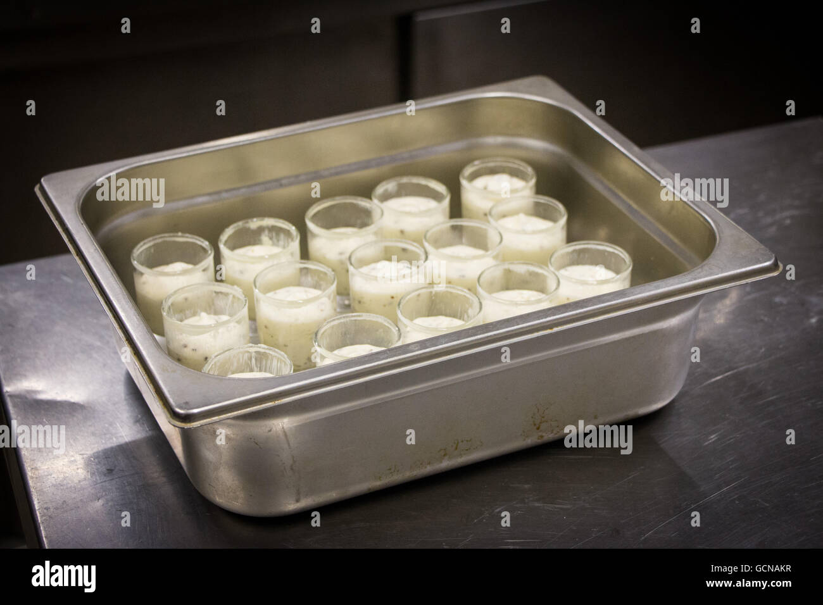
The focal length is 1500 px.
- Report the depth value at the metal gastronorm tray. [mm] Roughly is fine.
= 680
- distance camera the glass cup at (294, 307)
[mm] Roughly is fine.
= 768
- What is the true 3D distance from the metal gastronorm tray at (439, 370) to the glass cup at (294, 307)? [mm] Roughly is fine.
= 118
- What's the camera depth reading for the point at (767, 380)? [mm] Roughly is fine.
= 789
